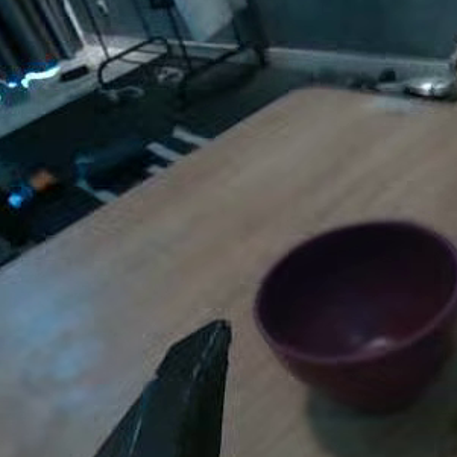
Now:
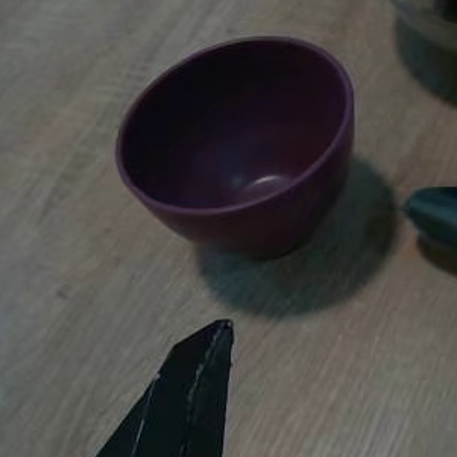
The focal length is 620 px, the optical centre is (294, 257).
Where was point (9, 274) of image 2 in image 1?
hidden
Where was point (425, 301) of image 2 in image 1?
out of view
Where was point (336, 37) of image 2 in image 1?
out of view
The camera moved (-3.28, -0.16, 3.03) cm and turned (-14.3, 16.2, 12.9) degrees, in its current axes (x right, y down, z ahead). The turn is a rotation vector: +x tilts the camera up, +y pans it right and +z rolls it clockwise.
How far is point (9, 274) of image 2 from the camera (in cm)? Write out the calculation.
Same point in image 1: hidden, so can't triangulate
Depth: about 32.6 cm
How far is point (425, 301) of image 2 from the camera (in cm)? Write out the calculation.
Same point in image 1: out of view, so can't triangulate
Depth: about 26.5 cm
